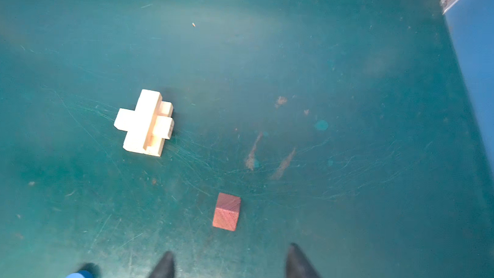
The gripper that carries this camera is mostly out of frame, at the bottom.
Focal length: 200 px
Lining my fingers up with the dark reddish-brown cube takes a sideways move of 1.0 cm right.
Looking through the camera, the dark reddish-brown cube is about 24.9 cm away.
